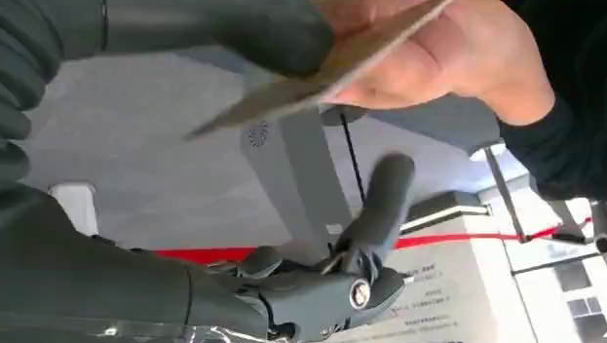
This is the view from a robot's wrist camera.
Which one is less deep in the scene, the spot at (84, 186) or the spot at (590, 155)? spot at (590, 155)
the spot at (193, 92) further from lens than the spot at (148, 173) no
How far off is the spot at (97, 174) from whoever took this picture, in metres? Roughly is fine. 2.5
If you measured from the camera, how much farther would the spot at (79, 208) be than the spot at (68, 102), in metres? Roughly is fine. 0.7
